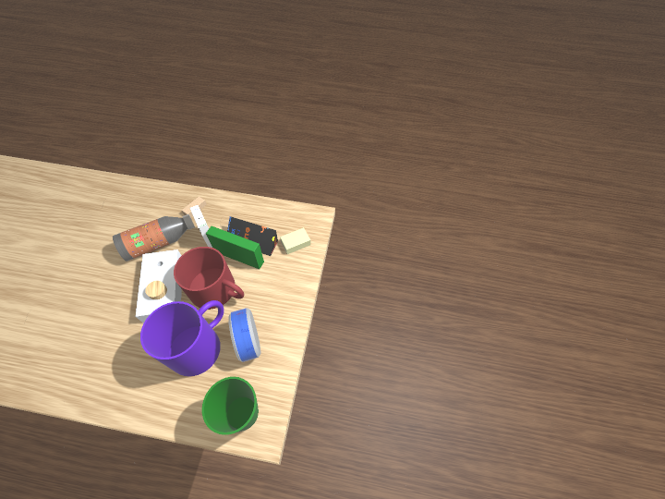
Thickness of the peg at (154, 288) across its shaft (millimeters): 33
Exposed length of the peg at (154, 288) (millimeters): 13
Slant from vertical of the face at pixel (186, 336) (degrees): 89
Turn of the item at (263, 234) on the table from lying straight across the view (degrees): 19
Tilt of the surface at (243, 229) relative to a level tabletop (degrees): 47
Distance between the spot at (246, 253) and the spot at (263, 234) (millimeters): 67
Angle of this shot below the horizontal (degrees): 58
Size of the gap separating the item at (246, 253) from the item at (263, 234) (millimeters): 11
